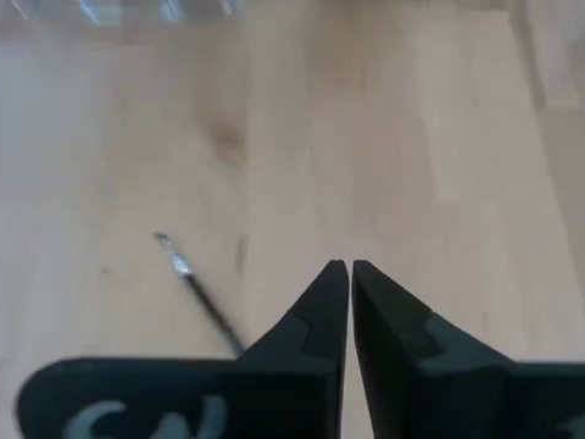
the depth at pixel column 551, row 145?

30.8 cm

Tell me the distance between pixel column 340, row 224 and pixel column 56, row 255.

19.4 cm

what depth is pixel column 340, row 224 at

28.3 cm

